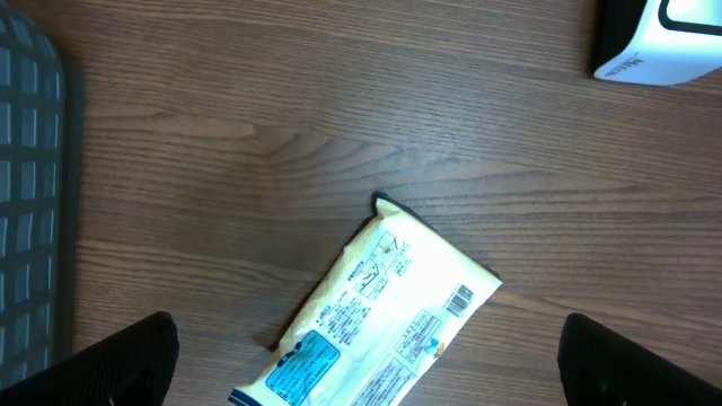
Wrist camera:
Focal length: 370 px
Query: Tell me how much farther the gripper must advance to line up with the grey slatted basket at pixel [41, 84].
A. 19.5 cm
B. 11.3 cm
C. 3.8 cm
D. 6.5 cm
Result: A.
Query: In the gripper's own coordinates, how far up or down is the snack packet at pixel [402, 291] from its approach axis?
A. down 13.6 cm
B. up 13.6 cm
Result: A.
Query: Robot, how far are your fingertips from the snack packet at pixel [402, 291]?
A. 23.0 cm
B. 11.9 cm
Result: A.
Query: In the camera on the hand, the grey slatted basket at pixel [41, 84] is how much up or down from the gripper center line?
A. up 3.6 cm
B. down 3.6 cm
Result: A.
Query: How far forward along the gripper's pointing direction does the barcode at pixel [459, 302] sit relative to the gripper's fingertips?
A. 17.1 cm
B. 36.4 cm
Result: A.
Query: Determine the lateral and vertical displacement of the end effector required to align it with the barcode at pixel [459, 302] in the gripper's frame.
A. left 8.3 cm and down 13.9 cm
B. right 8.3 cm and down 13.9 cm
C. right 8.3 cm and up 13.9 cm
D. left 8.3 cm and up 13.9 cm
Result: B.
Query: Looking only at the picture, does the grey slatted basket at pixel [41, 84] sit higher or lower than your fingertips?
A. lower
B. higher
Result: B.
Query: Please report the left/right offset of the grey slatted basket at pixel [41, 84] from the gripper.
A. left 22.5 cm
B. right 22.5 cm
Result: A.
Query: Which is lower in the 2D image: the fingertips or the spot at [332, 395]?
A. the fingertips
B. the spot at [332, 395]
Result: B.
